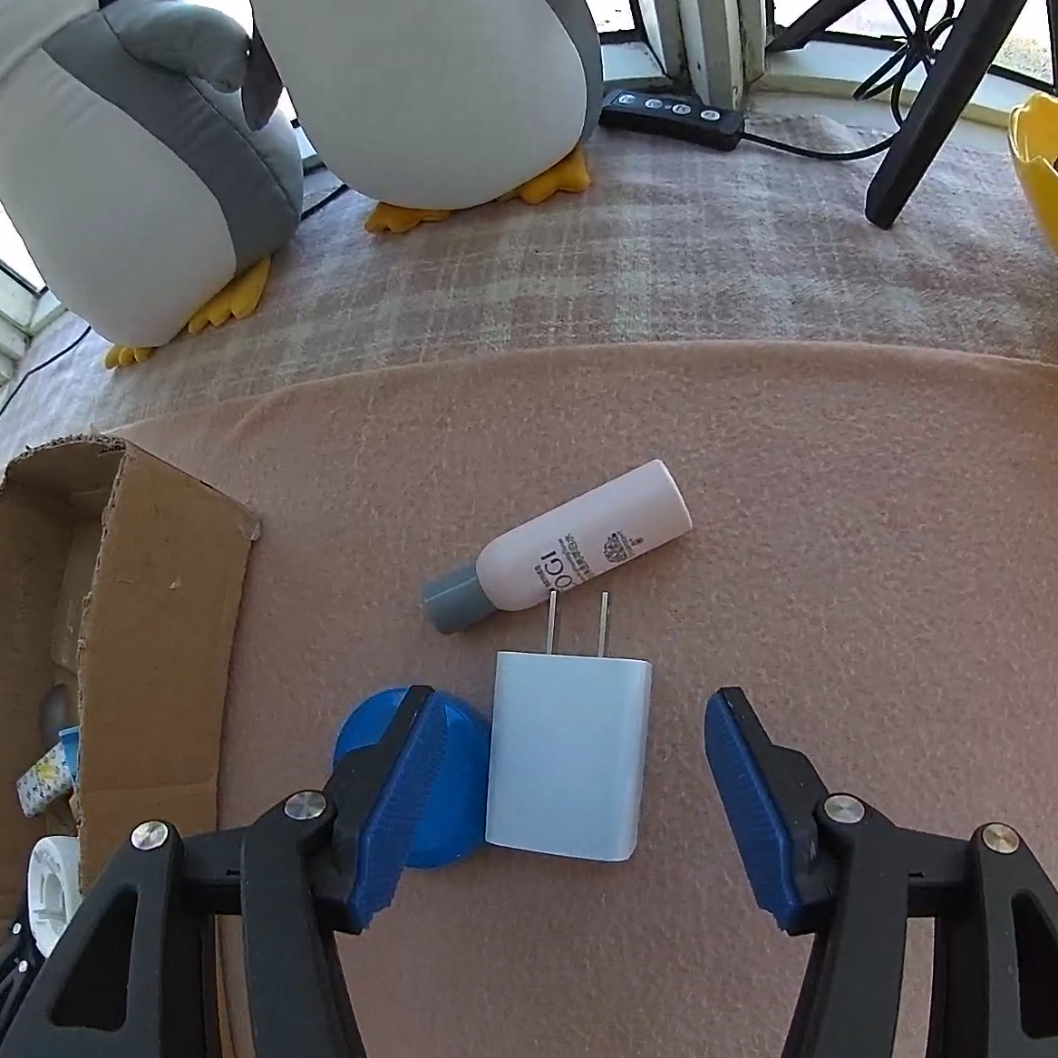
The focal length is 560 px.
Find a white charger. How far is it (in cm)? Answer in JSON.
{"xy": [567, 731], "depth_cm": 11.9}
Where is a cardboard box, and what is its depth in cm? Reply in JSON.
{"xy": [109, 558], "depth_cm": 11.6}
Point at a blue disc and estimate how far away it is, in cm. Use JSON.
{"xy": [451, 829], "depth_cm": 12.7}
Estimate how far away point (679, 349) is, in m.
0.162
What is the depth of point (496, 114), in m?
0.158
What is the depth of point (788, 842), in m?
0.067
